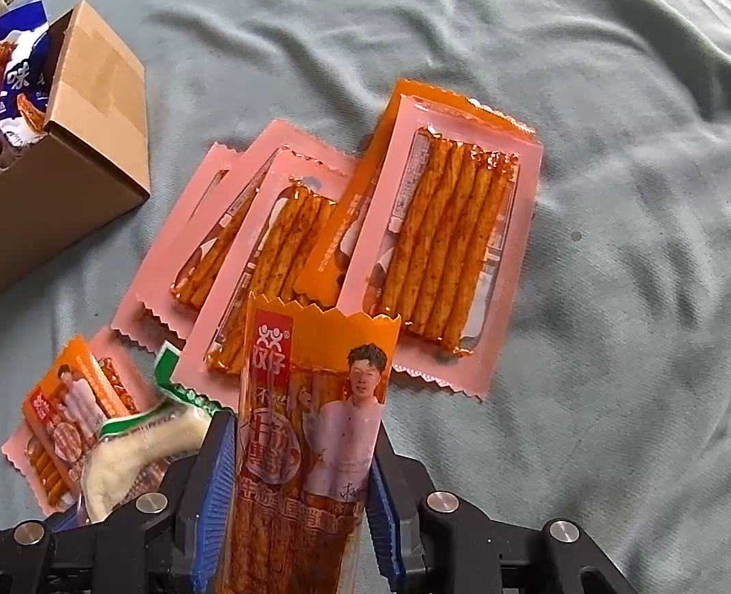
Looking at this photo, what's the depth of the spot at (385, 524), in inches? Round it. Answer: ~3 inches
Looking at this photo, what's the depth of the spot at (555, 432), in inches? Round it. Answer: ~5 inches
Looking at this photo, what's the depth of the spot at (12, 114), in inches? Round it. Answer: ~7 inches
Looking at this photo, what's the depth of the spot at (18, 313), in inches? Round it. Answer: ~8 inches
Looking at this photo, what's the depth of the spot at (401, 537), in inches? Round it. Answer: ~3 inches
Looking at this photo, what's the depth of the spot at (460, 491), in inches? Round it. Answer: ~6 inches
